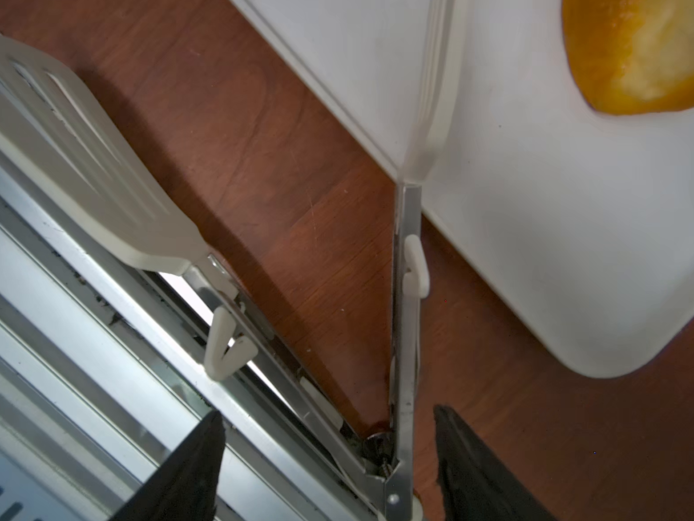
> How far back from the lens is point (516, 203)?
14.3 cm
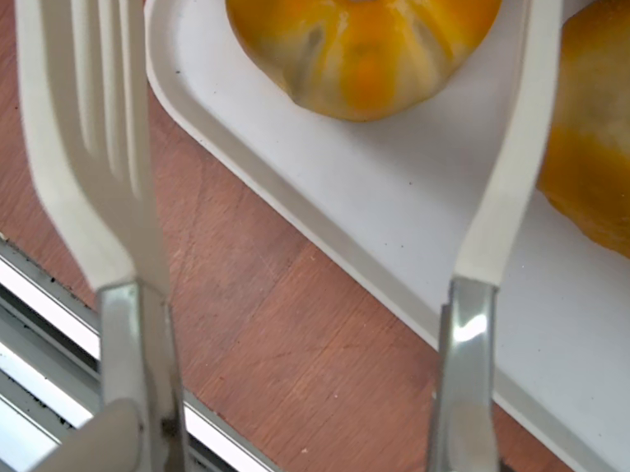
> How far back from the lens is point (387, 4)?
14.8 cm
